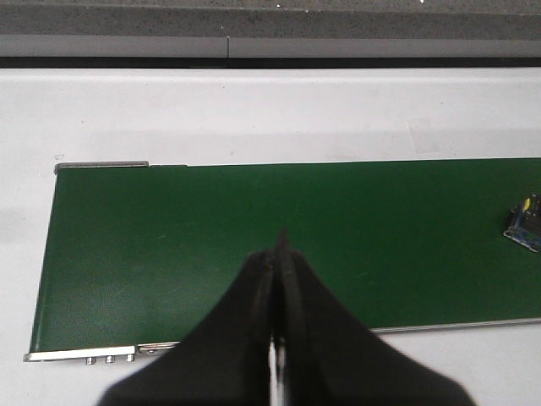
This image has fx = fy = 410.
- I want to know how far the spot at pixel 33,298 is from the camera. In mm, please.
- 378mm
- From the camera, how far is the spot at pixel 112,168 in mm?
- 365mm
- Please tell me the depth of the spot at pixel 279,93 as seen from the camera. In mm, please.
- 498mm
